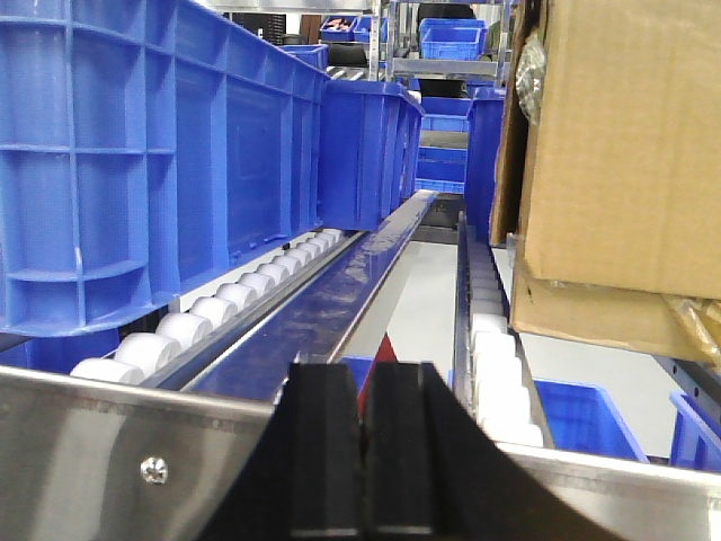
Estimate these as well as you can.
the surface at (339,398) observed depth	9.6 centimeters
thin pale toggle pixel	no thin pale toggle visible
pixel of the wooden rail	not in view
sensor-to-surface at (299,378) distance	10.3 centimeters
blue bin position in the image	(148,148)
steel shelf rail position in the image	(103,452)
